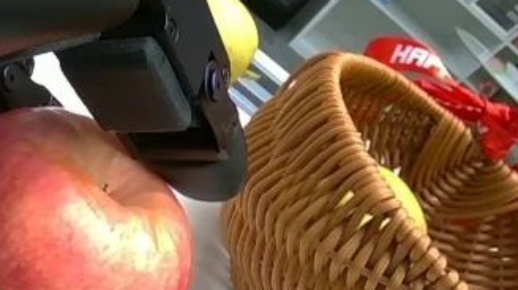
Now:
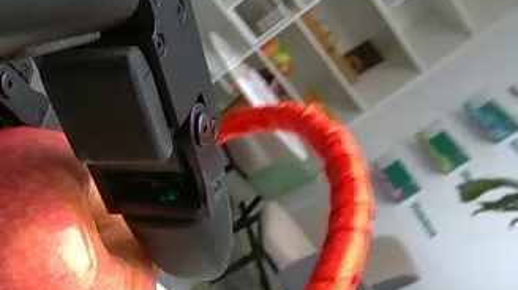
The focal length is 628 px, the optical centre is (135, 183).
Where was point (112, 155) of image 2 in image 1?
moved
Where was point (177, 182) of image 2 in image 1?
moved
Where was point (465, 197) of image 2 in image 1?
out of view
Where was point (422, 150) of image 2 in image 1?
out of view
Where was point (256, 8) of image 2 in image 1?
out of view
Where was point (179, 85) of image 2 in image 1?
moved
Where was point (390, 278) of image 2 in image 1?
out of view
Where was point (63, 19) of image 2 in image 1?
on the gripper
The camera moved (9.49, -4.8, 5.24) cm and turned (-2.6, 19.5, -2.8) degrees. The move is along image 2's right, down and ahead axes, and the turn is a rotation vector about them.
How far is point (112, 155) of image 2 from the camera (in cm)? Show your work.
Match in image 1: it moved, so can't triangulate
Depth by eye ≈ 13.7 cm
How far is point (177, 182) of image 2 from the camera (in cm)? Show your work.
Match in image 1: it moved, so can't triangulate
Depth by eye ≈ 14.7 cm
